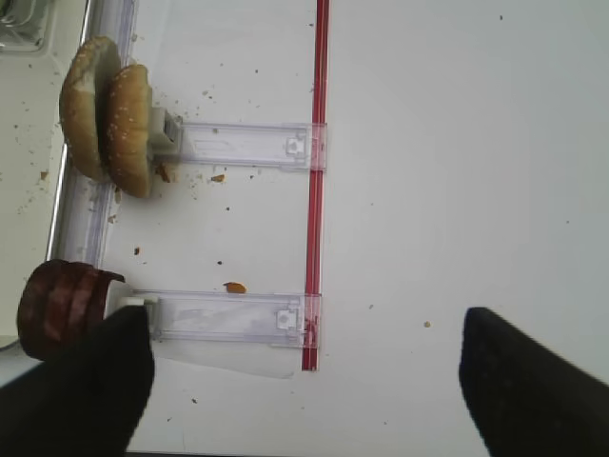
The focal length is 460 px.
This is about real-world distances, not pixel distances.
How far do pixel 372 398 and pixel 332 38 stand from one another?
0.288 metres

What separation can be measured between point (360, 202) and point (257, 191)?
0.081m

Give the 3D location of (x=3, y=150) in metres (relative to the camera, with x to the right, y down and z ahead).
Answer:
(-0.235, -0.049, 0.362)

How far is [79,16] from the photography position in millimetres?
391

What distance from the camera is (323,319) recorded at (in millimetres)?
342

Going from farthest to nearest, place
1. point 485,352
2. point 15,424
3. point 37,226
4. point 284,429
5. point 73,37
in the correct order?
1. point 73,37
2. point 37,226
3. point 284,429
4. point 485,352
5. point 15,424

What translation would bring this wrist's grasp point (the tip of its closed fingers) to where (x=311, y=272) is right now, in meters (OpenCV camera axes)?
(0.004, 0.011, 0.230)

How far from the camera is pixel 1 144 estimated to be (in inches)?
14.30

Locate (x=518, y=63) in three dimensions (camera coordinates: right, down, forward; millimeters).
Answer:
(178, -127, 395)

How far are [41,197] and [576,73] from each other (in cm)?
44.3

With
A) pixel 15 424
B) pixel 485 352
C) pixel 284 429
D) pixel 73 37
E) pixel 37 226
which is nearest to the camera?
pixel 15 424

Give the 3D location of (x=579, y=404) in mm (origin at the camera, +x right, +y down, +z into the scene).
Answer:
(44, 31, 75)

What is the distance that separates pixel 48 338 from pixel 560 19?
46.1 centimetres

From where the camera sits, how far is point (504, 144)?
0.378 meters

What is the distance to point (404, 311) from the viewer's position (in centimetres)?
34.5

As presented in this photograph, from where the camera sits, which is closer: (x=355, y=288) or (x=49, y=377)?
(x=49, y=377)

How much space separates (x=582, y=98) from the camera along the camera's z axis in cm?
38.9

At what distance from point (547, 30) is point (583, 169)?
4.96 inches

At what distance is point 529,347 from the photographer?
95 mm

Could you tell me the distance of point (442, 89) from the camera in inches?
15.25

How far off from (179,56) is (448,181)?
0.243 m

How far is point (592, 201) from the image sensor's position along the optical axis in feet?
1.212

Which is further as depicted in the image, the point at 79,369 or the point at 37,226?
the point at 37,226

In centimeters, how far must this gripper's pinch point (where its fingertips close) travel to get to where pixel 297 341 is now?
22.5

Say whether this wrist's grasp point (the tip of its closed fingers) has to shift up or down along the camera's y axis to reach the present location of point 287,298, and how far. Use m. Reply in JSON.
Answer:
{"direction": "down", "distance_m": 0.030}

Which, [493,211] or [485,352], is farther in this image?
[493,211]

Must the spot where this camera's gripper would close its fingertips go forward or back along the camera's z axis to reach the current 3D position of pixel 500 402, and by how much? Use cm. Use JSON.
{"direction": "back", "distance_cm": 2.1}
